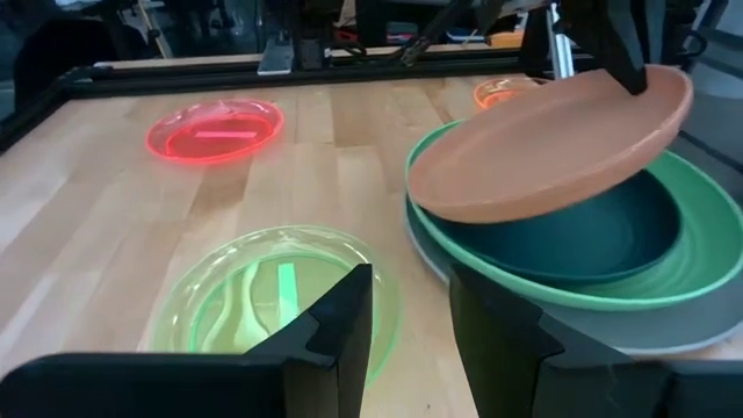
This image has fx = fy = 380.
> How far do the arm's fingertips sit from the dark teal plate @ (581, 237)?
24.6 cm
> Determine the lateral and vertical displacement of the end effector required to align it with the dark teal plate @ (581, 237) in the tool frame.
15.5 cm right, 6.5 cm down
